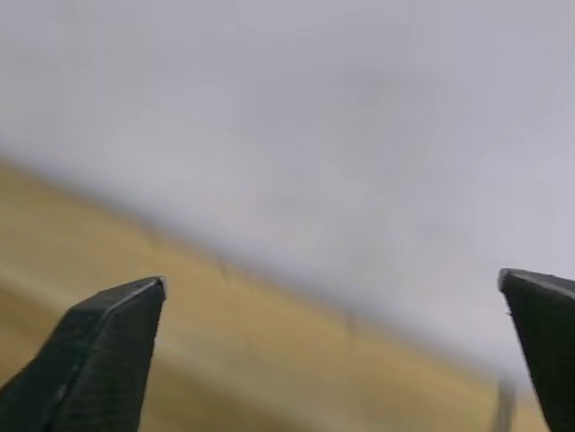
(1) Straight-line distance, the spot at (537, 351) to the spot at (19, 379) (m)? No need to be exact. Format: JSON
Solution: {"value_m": 0.08}
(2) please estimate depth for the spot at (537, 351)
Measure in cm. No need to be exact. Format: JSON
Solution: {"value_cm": 8}
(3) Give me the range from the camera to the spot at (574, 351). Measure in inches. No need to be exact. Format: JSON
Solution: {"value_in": 3}
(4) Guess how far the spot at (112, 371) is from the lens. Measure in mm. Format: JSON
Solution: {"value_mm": 73}
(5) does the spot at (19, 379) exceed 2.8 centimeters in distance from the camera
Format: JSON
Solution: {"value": true}
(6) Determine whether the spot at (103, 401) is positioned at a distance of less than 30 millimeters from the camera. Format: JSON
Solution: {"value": false}
